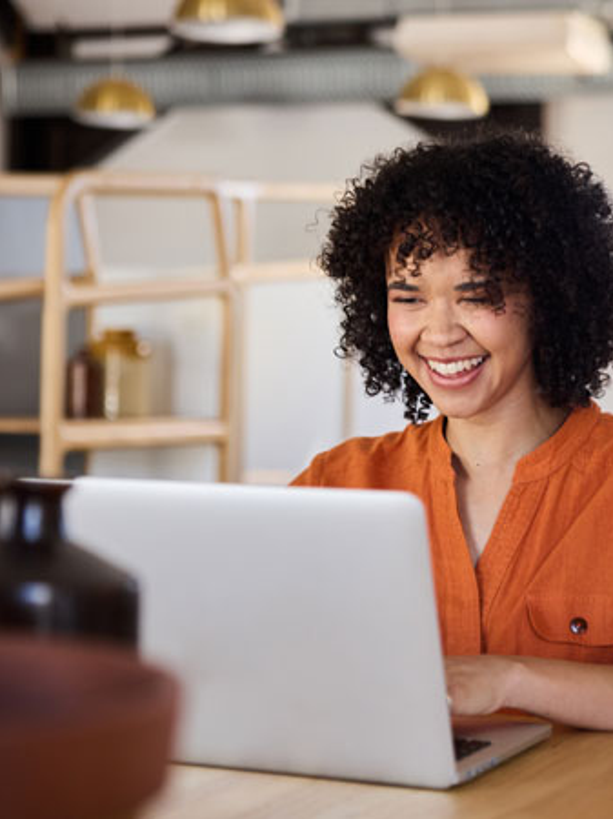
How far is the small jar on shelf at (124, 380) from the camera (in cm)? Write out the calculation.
Edge pixels: (116, 328), (131, 418)
Physical span ~ 25.4 cm
Span in pixels = sqrt((131 - 116)**2 + (418 - 328)**2) = 91 px
Focal length ~ 1480 px
Depth = focal length * physical span / span in pixels = 1480 * 25.4 / 91 = 413.1 cm
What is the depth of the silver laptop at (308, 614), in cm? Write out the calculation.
Edge pixels: (73, 480), (548, 733)
Physical span ~ 42.4 cm
Span in pixels = sqrt((548 - 73)**2 + (733 - 480)**2) = 538 px
Depth = focal length * physical span / span in pixels = 1480 * 42.4 / 538 = 116.6 cm
